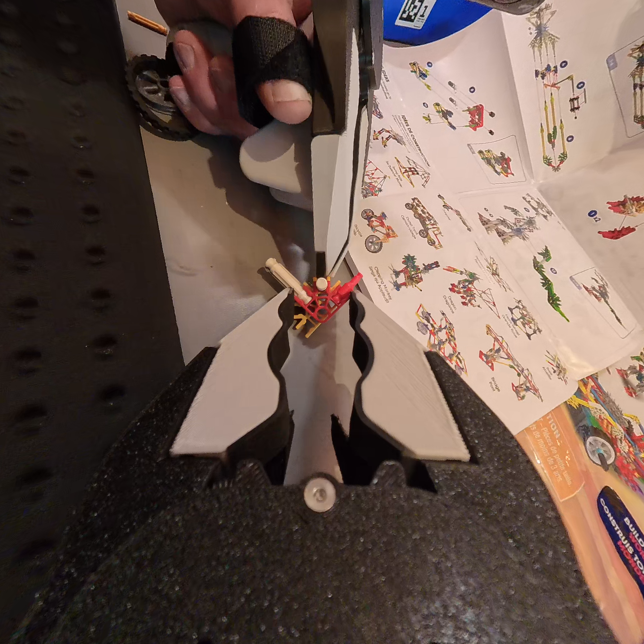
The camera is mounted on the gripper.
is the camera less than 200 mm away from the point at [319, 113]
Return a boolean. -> true
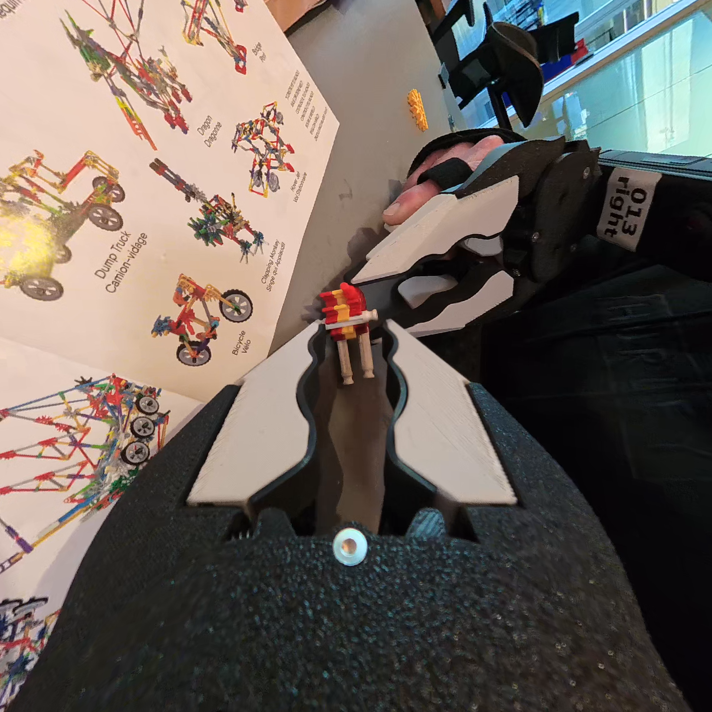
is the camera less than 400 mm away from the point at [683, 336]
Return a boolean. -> true
